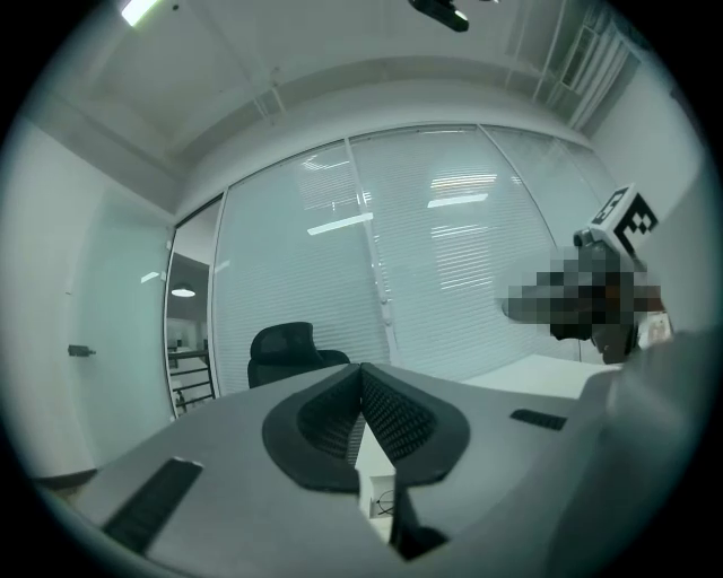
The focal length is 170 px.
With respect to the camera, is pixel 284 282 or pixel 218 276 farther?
pixel 218 276

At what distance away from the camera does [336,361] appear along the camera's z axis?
622 millimetres

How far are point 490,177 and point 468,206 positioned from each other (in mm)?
358

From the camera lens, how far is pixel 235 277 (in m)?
0.978

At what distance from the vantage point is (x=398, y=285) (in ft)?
2.636

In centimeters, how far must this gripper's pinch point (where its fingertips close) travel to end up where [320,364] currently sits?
58.6

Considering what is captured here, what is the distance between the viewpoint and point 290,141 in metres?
1.181

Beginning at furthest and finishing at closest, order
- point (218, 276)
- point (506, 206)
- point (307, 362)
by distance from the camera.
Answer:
point (218, 276)
point (506, 206)
point (307, 362)

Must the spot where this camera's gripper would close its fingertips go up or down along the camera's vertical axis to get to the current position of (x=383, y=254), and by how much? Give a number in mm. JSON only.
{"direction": "up", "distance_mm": 211}

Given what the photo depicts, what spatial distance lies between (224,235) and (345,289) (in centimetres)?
109.3

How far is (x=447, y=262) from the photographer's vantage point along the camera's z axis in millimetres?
791

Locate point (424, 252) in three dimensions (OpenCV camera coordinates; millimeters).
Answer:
(322, -169, 820)

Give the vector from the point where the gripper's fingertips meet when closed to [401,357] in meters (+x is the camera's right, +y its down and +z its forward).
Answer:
(0.179, 0.274, 0.618)

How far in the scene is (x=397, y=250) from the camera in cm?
84.3

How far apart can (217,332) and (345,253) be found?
99.6cm

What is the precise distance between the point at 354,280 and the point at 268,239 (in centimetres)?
63.5

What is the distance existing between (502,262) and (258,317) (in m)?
1.384

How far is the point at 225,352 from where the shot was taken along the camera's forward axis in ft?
2.877

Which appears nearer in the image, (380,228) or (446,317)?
(446,317)

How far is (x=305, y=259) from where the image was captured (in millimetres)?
915

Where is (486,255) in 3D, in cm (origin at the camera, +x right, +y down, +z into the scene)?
(66.0, -15.8, 76.8)

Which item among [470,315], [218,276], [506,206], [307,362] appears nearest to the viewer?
[307,362]

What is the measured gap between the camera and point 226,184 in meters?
1.223

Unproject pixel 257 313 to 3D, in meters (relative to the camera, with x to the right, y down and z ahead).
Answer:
(-0.601, 0.161, 0.895)

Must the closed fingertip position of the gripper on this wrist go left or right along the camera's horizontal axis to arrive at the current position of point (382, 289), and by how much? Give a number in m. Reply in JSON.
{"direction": "right", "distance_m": 0.094}

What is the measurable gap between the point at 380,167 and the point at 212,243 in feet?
4.517

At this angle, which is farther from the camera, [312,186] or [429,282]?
[312,186]
